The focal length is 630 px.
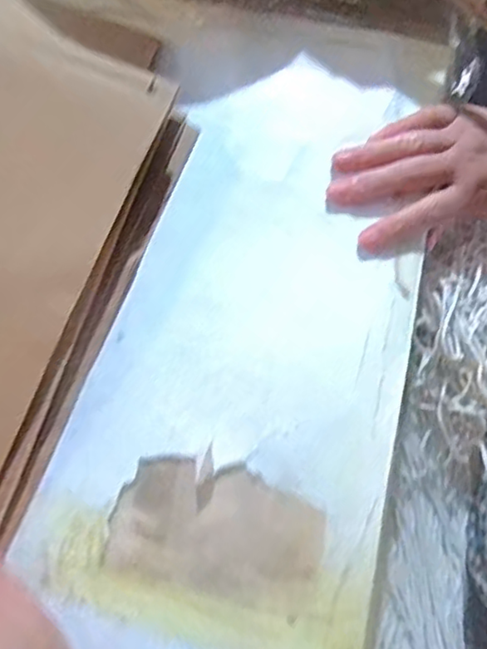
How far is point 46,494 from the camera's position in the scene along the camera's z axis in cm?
38.4

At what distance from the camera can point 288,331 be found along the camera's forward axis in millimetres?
392

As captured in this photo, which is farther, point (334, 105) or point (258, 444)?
point (334, 105)

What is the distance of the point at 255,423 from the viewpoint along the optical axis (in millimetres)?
381

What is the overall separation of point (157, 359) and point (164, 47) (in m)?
0.221

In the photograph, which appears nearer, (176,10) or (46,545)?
(46,545)

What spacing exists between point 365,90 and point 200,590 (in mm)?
324

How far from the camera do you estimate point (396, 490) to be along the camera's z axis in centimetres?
42.9

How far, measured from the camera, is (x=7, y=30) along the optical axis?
1.288 ft

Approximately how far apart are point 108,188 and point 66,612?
0.234 m

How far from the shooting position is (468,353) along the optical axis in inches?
16.01

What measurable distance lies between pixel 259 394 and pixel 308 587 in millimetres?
107

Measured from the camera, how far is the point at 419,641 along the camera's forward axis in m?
0.417

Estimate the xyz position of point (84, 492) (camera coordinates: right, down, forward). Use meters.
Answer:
(-0.087, 0.091, 0.382)

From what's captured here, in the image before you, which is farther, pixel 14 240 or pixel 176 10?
pixel 176 10

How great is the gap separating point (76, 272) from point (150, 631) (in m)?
0.200

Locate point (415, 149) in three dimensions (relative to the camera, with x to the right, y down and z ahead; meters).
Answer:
(0.110, -0.112, 0.386)

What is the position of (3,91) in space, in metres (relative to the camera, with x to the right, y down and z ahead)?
(-0.148, -0.145, 0.394)

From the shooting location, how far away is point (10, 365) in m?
0.381

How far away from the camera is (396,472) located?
0.427 metres

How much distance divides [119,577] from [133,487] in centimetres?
4.6
